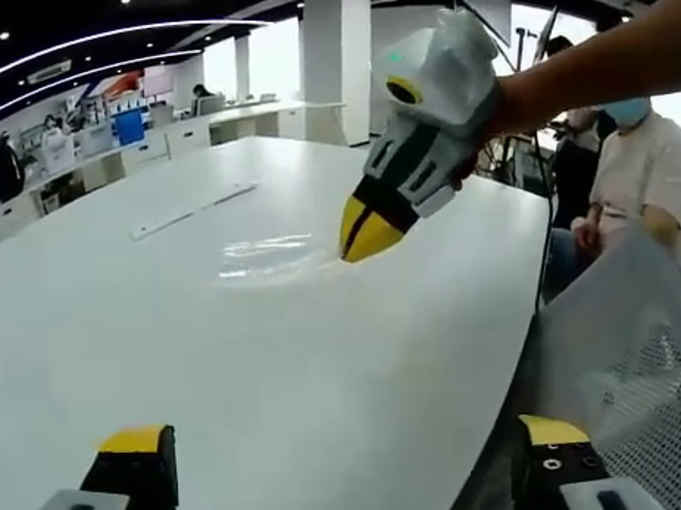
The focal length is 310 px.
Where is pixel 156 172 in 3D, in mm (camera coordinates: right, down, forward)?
(-637, -302, 928)

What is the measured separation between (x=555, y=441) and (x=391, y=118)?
0.26 metres

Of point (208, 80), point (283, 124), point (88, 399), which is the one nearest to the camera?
point (88, 399)

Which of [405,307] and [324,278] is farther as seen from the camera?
[324,278]

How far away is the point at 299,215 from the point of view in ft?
1.79

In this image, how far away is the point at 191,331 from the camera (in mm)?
295

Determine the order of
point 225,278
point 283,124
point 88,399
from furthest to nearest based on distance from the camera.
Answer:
point 283,124, point 225,278, point 88,399

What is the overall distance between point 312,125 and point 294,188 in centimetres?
334.5

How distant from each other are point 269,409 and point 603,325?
11.41 inches

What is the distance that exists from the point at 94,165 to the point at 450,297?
3.68m

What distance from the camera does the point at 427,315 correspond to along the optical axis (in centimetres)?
32.0

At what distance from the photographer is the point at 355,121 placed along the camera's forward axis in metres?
4.33

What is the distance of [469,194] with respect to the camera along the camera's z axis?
0.67 meters

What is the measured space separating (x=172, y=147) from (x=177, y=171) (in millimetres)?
1572

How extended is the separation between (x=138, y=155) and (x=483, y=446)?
8.375ft

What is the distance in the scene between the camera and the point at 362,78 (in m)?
4.16

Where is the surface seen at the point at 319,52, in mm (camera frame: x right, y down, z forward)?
(-304, -3033, 3924)

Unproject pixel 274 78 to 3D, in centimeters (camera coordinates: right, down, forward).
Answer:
(-119.0, -324.2, 495.4)

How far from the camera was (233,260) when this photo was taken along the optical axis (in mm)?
415

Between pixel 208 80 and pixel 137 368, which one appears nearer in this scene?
pixel 137 368

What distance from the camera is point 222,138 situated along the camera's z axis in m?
2.84

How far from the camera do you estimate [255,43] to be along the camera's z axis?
194.18 inches

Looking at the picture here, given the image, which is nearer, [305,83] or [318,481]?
[318,481]
